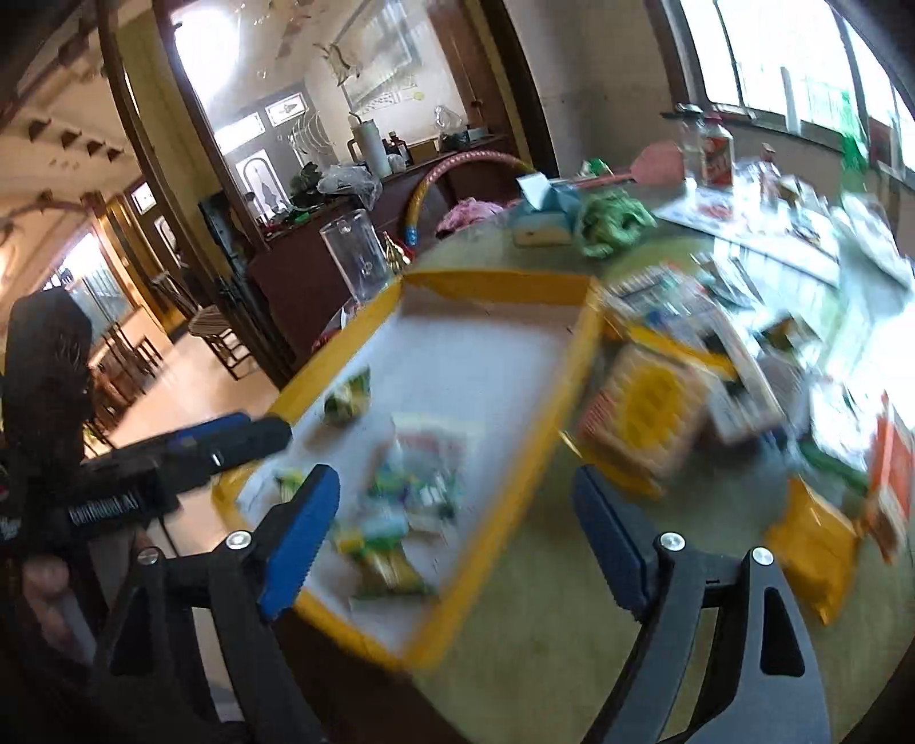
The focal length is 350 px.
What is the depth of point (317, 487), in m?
0.099
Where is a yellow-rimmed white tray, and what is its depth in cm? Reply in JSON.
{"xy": [498, 281], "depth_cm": 34.0}
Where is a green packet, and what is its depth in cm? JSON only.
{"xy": [346, 398], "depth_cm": 29.1}
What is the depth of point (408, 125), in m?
1.266
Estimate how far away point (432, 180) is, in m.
1.262
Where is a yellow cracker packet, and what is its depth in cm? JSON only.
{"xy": [652, 412], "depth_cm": 19.0}
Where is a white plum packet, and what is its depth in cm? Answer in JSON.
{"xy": [435, 452], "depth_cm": 24.2}
